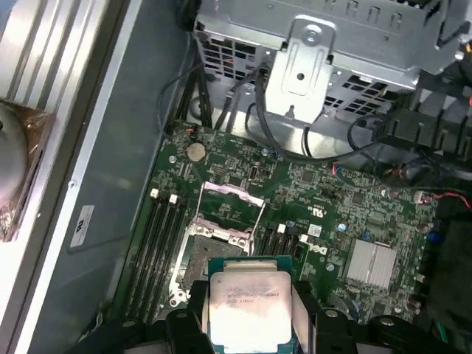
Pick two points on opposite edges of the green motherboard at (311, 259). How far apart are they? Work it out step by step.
Physical size ≈ 30.3 cm
Endpoints: (138, 216), (414, 285)
Apparent size = √((414 − 138)² + (285 − 216)²) = 284 px
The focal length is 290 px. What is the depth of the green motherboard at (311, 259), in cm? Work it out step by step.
Depth = focal length × physical size ÷ apparent size = 290 × 30.3 ÷ 284 = 30.9 cm
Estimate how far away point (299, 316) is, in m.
0.131
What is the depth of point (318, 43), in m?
0.241
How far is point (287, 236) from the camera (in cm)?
30.4
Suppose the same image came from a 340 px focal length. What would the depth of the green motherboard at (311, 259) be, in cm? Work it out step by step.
Depth = focal length × physical size ÷ apparent size = 340 × 30.3 ÷ 284 = 36.3 cm
